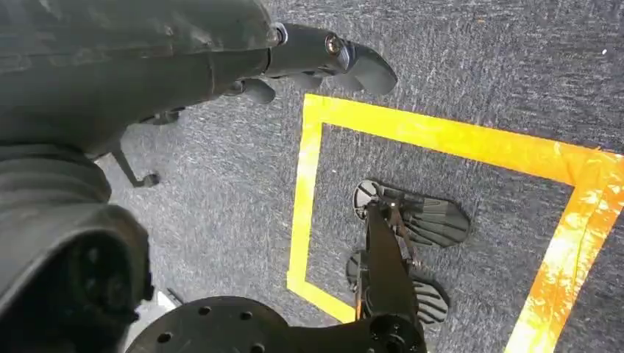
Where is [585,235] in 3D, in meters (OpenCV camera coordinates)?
(0.344, 0.074, 0.400)

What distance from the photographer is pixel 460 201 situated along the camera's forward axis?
1.562 feet

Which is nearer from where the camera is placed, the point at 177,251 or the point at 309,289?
the point at 309,289

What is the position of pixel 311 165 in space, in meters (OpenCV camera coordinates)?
(-0.012, -0.025, 0.622)

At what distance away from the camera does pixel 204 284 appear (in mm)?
937

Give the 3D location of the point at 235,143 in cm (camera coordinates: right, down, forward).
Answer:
(-19.0, -8.0, 72.7)

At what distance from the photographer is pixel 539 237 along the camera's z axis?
1.408 ft

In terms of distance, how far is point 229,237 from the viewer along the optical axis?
32.44 inches

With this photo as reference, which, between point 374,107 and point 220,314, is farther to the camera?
point 374,107

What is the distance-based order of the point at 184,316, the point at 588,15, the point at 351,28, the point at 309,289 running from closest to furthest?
the point at 184,316 < the point at 588,15 < the point at 351,28 < the point at 309,289

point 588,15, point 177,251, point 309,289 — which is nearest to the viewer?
point 588,15

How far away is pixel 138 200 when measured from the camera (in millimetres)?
1033

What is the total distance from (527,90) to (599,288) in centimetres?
27.5

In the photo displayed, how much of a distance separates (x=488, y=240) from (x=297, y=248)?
15.08 inches

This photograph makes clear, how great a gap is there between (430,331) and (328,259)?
228mm

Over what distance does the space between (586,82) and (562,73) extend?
2.7 cm

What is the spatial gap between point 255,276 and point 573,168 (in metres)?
0.686

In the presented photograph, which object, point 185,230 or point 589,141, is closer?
point 589,141

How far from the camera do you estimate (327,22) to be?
520 mm

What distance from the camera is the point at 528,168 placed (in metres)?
0.416

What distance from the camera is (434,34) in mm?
436

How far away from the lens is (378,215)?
477 mm

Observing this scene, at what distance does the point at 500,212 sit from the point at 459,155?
99 mm
